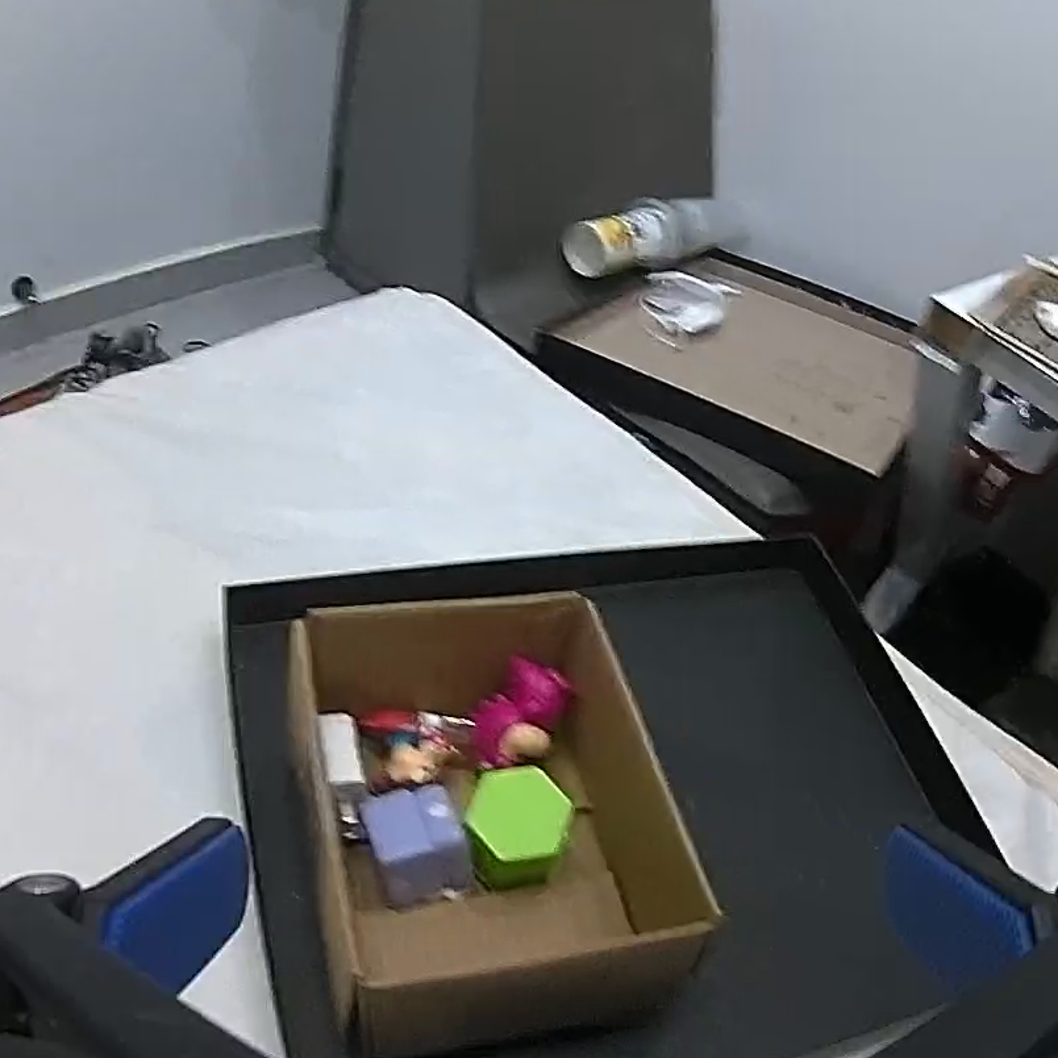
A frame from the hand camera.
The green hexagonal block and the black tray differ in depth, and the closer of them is the green hexagonal block.
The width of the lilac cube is 4.5 centimeters.
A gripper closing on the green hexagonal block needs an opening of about 4.9 centimeters.
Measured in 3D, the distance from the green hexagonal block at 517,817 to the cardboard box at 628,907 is 7.6 centimeters.
